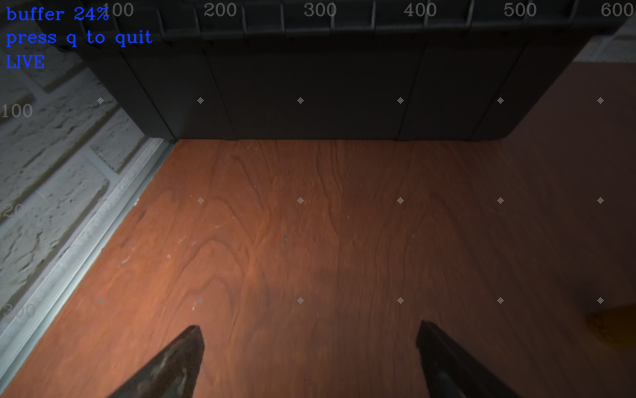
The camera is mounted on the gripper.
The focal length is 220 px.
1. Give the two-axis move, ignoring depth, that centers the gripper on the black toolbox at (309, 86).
0cm to the left and 9cm up
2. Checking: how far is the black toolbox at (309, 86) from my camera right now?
20cm
